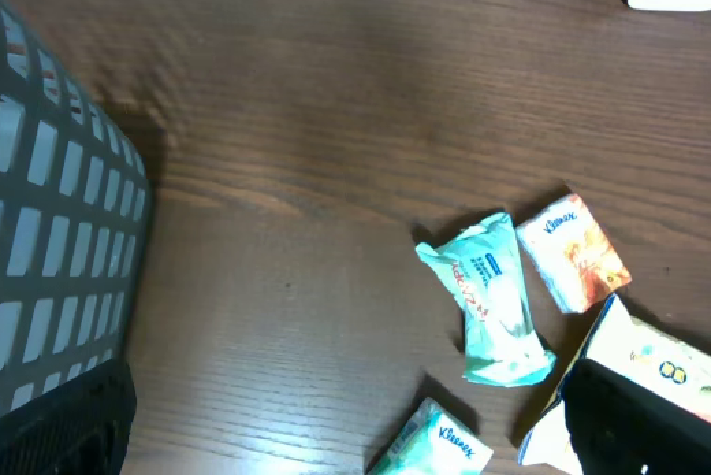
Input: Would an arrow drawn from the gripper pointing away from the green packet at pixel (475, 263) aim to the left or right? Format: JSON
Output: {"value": "left"}
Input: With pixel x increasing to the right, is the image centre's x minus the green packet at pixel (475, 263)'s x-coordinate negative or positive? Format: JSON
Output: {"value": "negative"}
